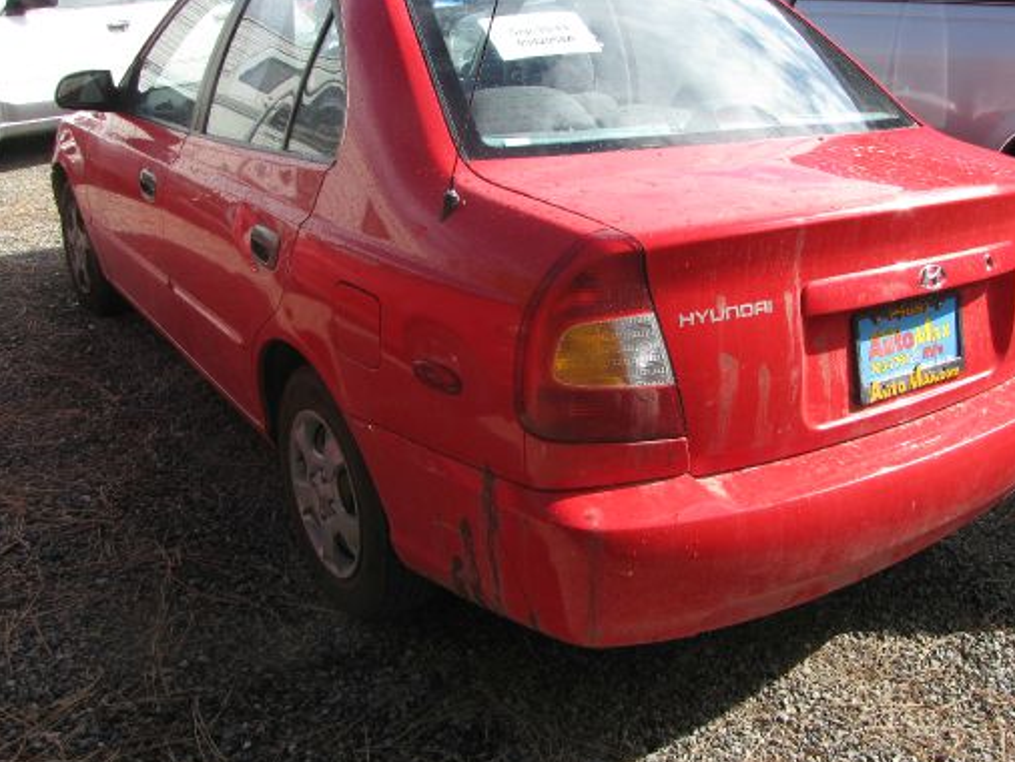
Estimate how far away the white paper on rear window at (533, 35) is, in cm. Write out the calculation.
Endpoints: (489, 42), (594, 33)
Actual size ≈ 25.9 cm
Size in pixels = √((594 − 489)² + (42 − 33)²) = 105 px
Focal length ≈ 1100 px
Distance from the camera = focal length × actual size / size in pixels = 1100 × 25.9 / 105 = 271.3 cm
